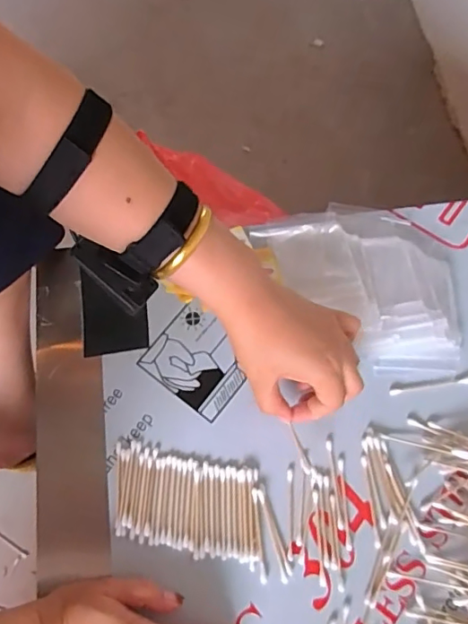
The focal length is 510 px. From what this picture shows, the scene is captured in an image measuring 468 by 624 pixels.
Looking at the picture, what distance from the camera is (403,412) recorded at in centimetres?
47.5

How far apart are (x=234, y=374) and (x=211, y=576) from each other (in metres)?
0.170

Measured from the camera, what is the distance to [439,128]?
4.006 feet

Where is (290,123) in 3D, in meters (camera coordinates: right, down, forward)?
(0.123, -0.440, 1.273)

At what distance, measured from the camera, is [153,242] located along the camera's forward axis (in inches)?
13.74

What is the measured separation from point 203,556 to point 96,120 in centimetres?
33.9

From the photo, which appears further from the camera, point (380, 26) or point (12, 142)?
point (380, 26)

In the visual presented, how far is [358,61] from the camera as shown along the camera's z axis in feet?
4.241

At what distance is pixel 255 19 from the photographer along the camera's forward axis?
136.8cm

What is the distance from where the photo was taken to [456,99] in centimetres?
128.5

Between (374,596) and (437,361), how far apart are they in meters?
0.207

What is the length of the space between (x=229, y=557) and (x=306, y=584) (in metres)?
0.063

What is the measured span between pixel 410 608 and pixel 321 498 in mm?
99

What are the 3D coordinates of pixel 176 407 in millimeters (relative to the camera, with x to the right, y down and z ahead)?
(-54, 87, 459)

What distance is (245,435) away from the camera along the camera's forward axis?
0.452 metres

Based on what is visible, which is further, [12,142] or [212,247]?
[212,247]

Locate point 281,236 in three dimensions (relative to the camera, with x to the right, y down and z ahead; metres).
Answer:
(0.043, -0.074, 0.532)

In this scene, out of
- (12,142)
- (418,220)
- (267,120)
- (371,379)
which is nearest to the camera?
(12,142)

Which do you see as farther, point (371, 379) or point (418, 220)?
point (418, 220)

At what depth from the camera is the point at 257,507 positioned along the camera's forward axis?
42.6 cm

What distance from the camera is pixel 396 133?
1231 millimetres

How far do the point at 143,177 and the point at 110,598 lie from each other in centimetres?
30.7

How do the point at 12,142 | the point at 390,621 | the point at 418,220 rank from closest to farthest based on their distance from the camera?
the point at 12,142 < the point at 390,621 < the point at 418,220
